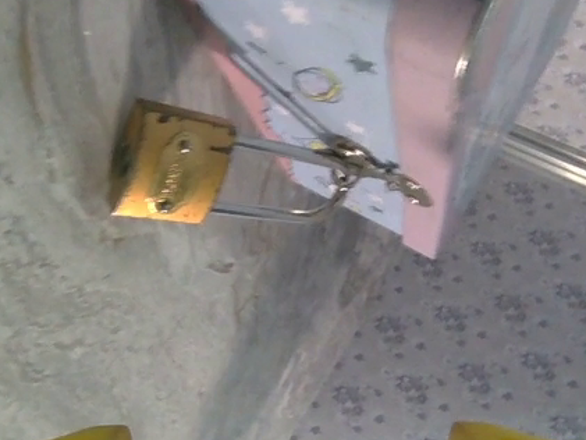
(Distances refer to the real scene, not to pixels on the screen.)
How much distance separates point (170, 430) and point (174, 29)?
20.5cm

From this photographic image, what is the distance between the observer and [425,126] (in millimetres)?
117

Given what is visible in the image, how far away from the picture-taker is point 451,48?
89 millimetres

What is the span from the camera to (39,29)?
0.344 ft

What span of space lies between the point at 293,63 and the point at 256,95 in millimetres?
39

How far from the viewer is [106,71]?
4.92 inches

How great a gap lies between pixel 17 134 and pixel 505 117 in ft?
0.529

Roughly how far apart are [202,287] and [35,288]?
9.3 cm

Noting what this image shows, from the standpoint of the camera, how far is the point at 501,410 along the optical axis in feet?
2.345

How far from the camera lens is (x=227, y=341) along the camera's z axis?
11.19 inches

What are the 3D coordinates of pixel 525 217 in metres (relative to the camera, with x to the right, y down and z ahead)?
(0.352, -0.003, 0.834)

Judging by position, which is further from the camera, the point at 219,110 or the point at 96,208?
the point at 219,110

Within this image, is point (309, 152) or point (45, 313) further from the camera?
point (309, 152)

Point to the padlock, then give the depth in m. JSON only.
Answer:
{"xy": [167, 163], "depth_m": 0.135}

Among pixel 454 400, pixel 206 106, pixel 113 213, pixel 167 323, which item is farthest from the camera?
pixel 454 400

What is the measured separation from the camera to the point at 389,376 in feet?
2.446

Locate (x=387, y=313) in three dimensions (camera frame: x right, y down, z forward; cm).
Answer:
(13.6, 13.6, 78.7)

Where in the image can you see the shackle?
(280, 153)

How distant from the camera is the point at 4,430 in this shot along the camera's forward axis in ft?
0.497
